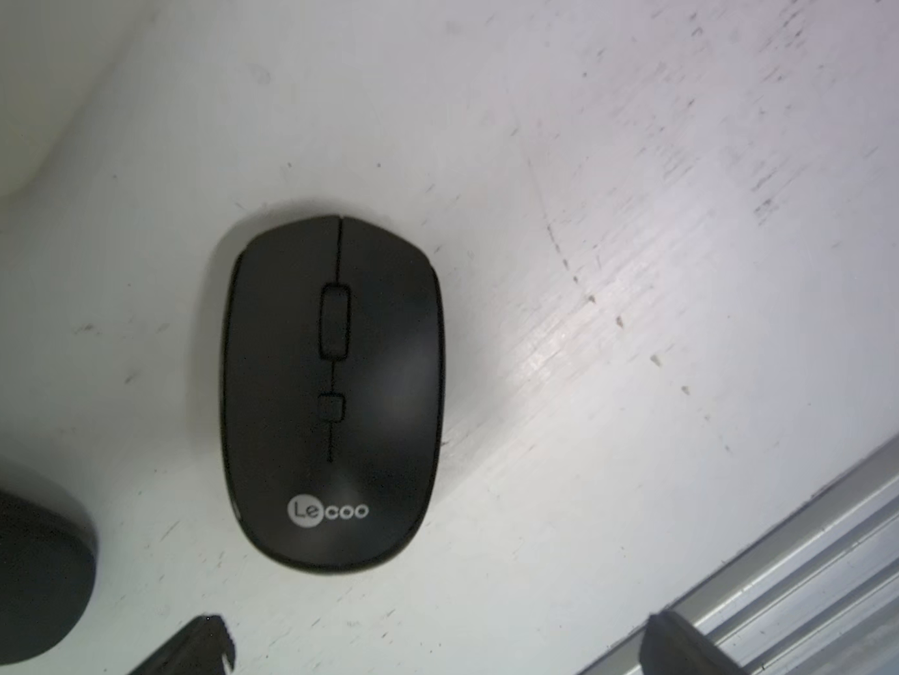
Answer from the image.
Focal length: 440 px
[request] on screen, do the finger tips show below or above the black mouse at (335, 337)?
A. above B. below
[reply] B
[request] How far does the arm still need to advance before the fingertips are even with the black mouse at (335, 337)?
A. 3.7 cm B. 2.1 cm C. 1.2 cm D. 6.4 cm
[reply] A
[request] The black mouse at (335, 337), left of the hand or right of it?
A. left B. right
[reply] A
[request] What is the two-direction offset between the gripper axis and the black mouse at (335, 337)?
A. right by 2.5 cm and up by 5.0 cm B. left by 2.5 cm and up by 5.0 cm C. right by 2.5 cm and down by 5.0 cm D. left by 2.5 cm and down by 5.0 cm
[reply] B
